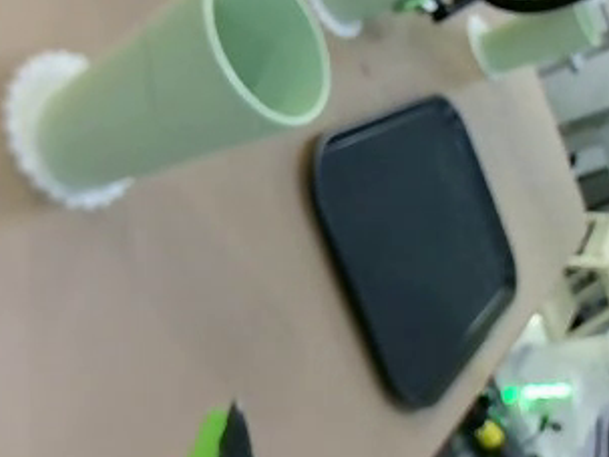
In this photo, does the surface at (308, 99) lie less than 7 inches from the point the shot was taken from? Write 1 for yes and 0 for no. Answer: 0
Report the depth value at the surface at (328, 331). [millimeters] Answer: 581
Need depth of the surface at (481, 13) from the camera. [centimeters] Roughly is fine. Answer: 106
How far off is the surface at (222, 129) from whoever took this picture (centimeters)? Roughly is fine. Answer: 34
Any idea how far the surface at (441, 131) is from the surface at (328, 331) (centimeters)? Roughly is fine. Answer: 34
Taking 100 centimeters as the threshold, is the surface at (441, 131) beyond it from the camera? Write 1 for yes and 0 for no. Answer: 0
